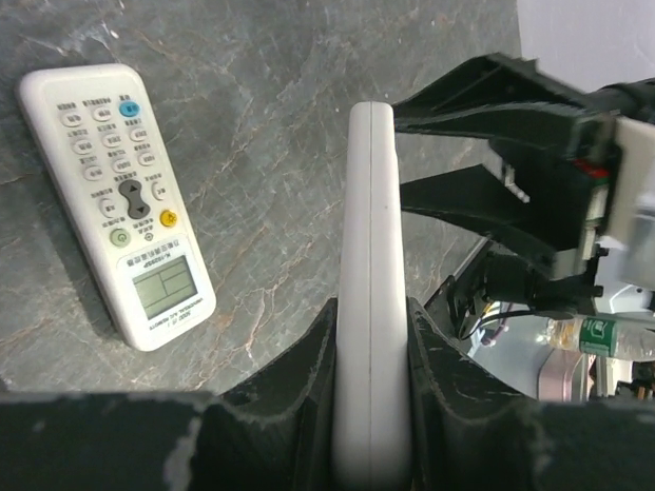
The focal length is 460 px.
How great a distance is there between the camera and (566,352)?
0.861 metres

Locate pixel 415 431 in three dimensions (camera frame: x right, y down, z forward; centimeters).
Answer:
(1.7, 3.7, 8.9)

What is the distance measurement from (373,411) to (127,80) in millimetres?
193

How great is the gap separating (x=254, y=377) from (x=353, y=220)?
0.055 m

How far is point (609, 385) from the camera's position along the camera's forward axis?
1.331 m

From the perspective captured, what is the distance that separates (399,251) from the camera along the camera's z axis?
0.393 feet

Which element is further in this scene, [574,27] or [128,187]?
[574,27]

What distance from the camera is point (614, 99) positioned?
21.8cm

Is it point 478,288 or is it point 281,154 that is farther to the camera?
point 478,288

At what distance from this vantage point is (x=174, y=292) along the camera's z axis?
0.240 meters

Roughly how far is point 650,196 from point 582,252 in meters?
0.053

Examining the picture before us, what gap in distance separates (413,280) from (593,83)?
47.3 centimetres

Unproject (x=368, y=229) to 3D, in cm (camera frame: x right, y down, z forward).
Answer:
(1.1, -0.4, 12.3)

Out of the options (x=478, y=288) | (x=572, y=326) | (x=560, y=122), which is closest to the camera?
(x=560, y=122)

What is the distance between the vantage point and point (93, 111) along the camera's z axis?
0.206 m

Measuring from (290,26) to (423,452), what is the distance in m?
0.308

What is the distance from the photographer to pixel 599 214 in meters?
0.205

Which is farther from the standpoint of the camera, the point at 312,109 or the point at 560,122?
the point at 312,109

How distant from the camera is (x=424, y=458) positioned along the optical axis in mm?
71

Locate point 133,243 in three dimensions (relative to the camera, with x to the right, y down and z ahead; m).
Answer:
(-0.089, -0.001, 0.222)

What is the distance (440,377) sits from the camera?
0.081 metres

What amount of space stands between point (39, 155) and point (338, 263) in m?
0.212

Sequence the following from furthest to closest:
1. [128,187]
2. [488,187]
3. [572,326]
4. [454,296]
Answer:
[572,326], [454,296], [488,187], [128,187]
